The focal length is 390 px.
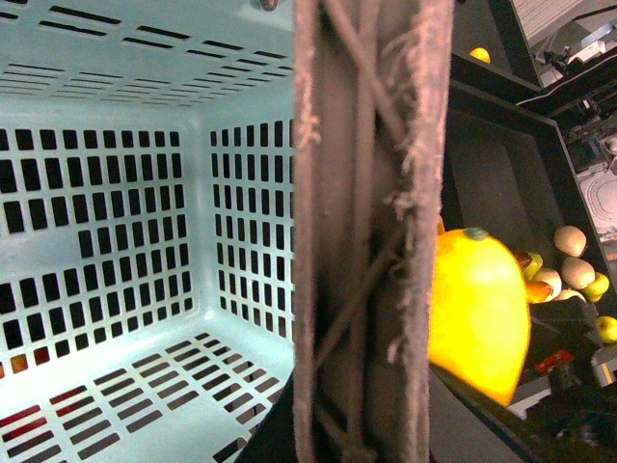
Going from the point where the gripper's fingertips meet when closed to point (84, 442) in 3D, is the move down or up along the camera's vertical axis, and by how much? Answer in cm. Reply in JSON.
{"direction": "down", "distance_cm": 11.3}

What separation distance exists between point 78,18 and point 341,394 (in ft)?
0.514

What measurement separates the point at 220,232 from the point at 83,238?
0.107 meters

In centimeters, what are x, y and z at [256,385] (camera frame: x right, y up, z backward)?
(-3.9, -11.2, -28.9)

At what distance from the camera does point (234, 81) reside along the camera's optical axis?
242 millimetres

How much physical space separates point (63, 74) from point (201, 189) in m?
0.156

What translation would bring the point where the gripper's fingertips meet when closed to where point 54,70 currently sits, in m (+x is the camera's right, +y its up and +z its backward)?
(-0.137, 0.101, -0.088)

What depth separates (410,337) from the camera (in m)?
0.049

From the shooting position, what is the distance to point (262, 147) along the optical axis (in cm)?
28.7

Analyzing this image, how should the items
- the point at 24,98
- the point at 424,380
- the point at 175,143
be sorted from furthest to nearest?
the point at 175,143
the point at 24,98
the point at 424,380

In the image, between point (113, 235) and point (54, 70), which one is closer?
point (54, 70)

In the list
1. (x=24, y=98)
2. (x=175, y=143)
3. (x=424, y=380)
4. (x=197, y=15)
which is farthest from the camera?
(x=175, y=143)

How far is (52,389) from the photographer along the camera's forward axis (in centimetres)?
28.2

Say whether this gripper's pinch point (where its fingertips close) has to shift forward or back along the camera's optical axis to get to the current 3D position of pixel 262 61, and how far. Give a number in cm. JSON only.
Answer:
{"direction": "forward", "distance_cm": 10.1}

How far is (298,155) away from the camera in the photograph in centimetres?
5.2

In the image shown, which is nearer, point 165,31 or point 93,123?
point 165,31

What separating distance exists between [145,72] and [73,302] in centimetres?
18.6

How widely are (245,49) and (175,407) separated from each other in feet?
0.776

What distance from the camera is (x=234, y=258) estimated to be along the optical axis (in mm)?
339

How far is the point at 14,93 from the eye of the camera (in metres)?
0.223

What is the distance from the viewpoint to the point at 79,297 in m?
0.293

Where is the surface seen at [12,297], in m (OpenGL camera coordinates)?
(-0.206, -0.042, -0.265)

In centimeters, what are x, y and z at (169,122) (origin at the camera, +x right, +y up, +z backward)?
(-11.4, 9.4, -31.5)

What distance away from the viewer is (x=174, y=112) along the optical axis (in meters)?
0.310

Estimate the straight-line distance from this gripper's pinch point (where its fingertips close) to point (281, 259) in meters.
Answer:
0.202

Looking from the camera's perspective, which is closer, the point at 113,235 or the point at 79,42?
the point at 79,42

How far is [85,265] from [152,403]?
11.6 centimetres
